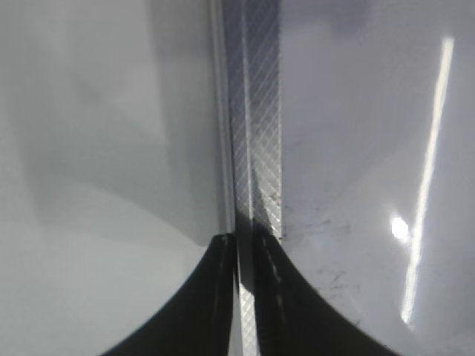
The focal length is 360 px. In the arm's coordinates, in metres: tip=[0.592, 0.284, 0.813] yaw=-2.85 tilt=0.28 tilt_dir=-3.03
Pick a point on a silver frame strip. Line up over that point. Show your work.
Silver frame strip: at (256, 133)
Going straight down, the gripper lands at: (244, 261)
Offset right in the picture ≈ 0.004 m
Offset up in the picture ≈ 0.043 m
Picture right, in the arm's axes = (cos(yaw), sin(yaw)) = (cos(-2.85), sin(-2.85)) = (-0.958, -0.287)
Picture up, in the arm's axes = (-sin(yaw), cos(yaw)) = (0.287, -0.958)
Move = offset right × picture right + offset up × picture up = 0.004 × (-0.958, -0.287) + 0.043 × (0.287, -0.958) = (0.009, -0.042) m
Goal = tip + move = (0.592, 0.284) + (0.009, -0.042) = (0.601, 0.242) m
Length of the move = √(0.009² + (-0.042)²) = 0.043 m
Lined up before moving (within 0.02 m)? 0.043 ≥ 0.02, so no
